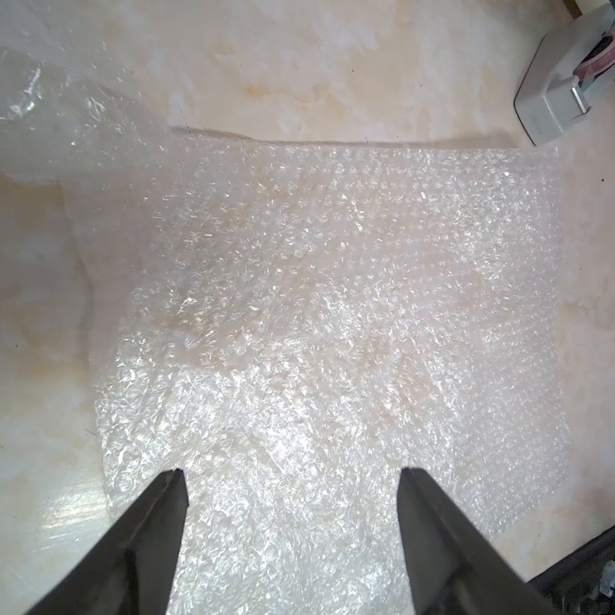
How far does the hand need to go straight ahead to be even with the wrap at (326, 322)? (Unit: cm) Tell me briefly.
The wrap at (326, 322): 12.6 cm.
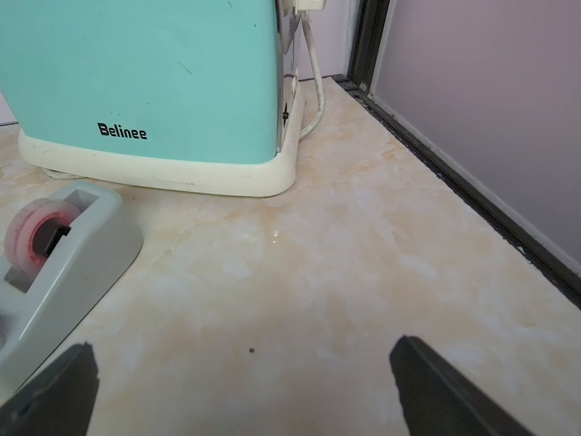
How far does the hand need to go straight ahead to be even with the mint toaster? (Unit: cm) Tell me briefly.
The mint toaster: 17.8 cm.
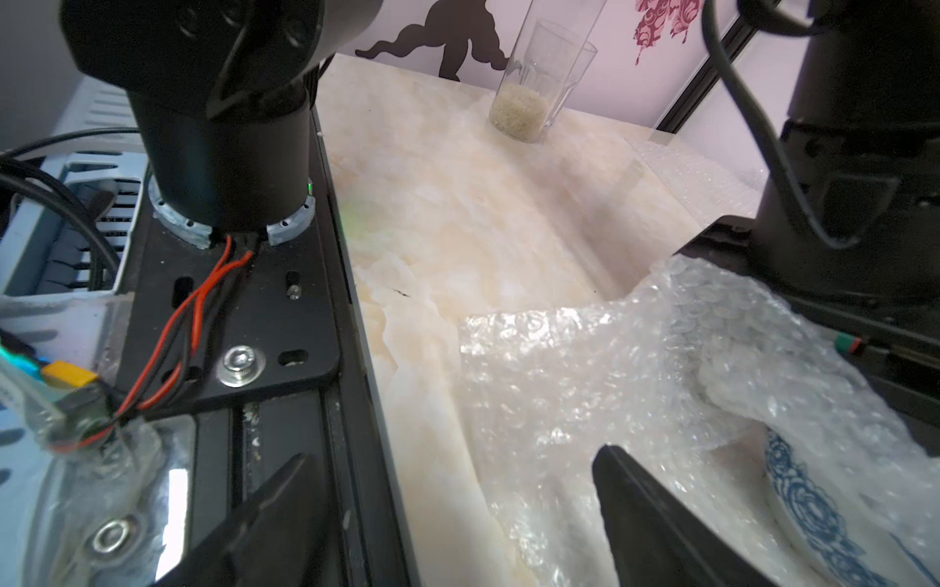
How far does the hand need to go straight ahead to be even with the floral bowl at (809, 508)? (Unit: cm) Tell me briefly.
The floral bowl at (809, 508): 2.8 cm.
